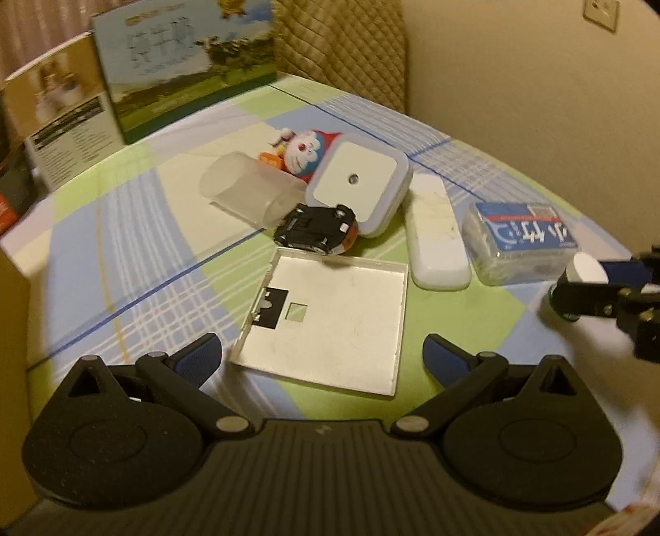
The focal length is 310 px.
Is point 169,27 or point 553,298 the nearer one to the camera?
point 553,298

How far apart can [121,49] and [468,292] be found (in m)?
0.456

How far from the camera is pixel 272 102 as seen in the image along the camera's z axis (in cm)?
39.5

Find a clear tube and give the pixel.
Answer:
(248,193)

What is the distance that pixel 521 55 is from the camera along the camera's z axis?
49.1 centimetres

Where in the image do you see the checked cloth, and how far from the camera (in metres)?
(136, 231), 0.231 metres

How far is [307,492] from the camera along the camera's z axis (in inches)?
1.64

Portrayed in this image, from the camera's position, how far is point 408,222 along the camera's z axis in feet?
0.696

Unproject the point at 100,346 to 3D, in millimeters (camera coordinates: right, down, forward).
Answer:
(-151, 58, 162)

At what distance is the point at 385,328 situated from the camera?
0.550 feet

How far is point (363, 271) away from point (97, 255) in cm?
22.3

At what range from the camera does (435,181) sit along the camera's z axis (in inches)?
9.36

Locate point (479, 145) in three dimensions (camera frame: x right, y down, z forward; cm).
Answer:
(43.9, -32.1, 73.8)

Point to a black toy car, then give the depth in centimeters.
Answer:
[318, 231], 19.4 centimeters

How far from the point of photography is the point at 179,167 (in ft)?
0.958

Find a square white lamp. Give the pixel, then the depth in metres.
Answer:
(363, 185), 0.199 metres

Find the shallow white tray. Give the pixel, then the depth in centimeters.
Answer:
[330, 317], 17.5 centimeters

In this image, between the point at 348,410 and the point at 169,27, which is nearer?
the point at 348,410

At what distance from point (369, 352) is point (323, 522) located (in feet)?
0.415

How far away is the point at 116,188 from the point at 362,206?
0.886 feet

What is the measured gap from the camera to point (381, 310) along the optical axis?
0.176m

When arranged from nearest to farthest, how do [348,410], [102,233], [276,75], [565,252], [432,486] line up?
[432,486], [348,410], [565,252], [102,233], [276,75]
